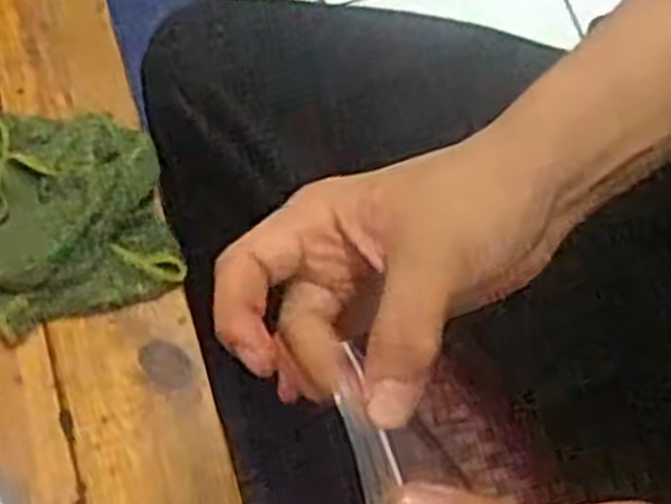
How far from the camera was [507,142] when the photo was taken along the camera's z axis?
0.365 m

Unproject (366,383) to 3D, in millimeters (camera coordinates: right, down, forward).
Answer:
(10, 44, 325)

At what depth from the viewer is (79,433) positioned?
60.8 cm

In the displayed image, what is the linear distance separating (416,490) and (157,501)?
0.326 m

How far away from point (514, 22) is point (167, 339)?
84.0 centimetres

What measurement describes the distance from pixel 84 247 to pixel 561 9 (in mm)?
869

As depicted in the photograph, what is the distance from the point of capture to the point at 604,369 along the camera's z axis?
485mm

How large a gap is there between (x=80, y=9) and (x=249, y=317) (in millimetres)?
474

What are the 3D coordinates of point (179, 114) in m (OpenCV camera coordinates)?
(-0.103, -0.090, 0.642)

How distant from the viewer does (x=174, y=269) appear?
2.094 feet

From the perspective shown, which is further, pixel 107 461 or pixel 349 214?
pixel 107 461

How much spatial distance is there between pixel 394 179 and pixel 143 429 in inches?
12.71

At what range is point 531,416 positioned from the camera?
48.3cm

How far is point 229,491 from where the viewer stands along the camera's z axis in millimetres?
602

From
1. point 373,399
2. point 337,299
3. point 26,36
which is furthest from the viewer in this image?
point 26,36

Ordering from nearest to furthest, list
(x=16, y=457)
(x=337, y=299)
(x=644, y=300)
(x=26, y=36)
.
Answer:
(x=337, y=299) → (x=644, y=300) → (x=16, y=457) → (x=26, y=36)

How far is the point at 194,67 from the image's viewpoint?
63.6cm

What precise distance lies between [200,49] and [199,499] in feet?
0.946

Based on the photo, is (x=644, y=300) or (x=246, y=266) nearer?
(x=246, y=266)

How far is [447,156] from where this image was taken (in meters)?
0.365

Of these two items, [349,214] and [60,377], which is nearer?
[349,214]

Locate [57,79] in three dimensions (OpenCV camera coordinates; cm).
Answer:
(-19.9, -12.4, 69.4)

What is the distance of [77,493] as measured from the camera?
1.945 ft
